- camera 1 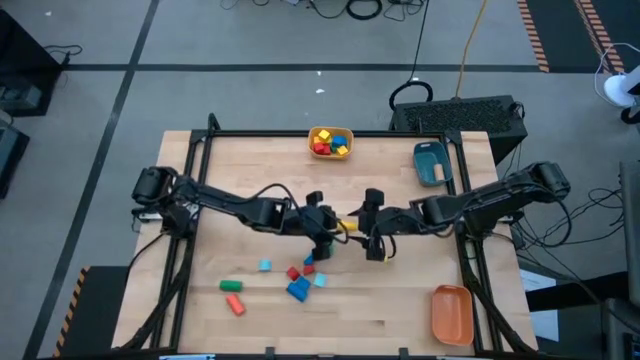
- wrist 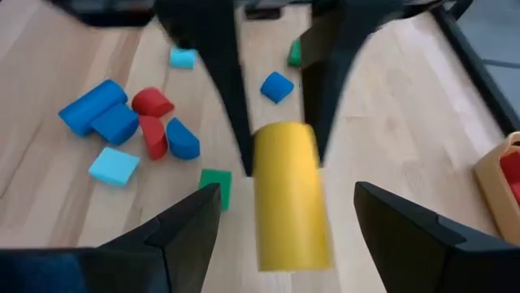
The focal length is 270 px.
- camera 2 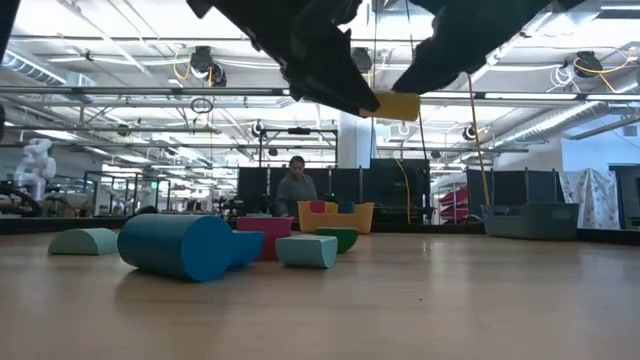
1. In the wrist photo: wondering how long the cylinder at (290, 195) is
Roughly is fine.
approx. 6 centimetres
